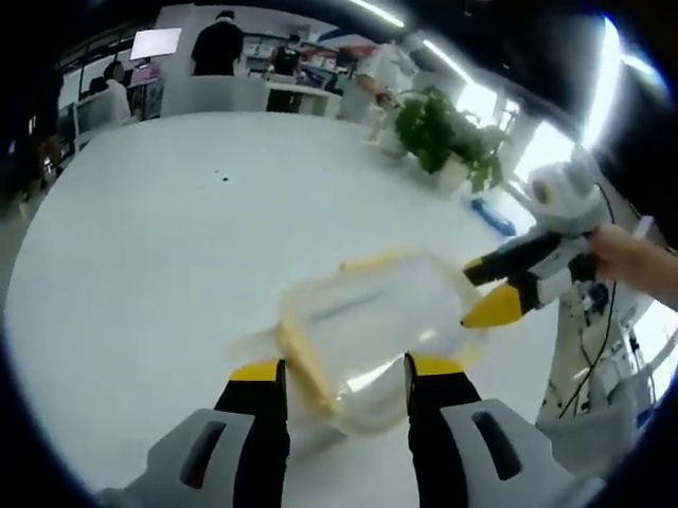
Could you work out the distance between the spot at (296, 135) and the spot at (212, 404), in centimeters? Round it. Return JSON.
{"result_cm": 67}
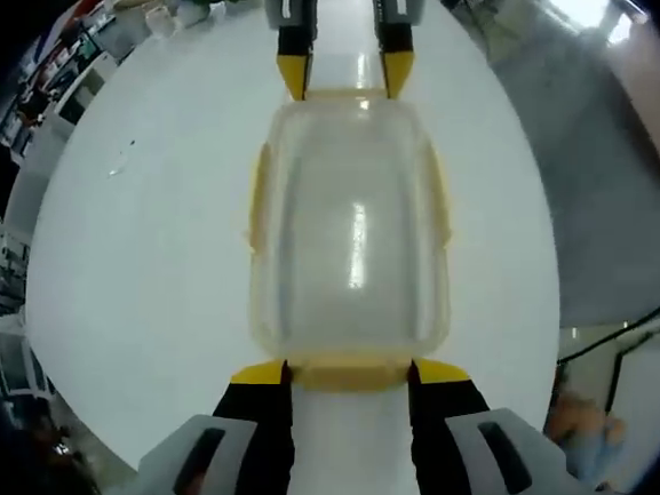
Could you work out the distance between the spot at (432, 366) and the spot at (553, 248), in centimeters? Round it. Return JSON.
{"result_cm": 23}
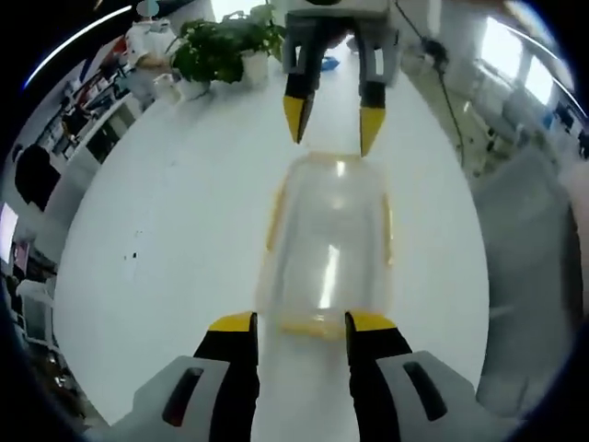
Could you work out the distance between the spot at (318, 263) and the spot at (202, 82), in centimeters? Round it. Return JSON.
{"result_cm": 69}
